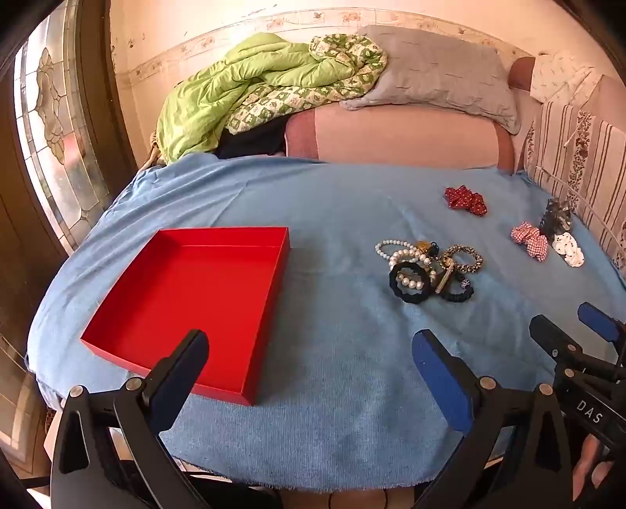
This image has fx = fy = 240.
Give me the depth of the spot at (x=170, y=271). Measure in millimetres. 319 millimetres.
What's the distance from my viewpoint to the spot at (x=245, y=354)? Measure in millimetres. 222 millimetres.
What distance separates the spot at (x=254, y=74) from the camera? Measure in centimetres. 58 centimetres.
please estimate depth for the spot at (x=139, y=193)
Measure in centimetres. 59 centimetres.
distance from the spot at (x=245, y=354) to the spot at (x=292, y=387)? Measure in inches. 2 inches.
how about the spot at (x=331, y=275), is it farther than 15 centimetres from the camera Yep.
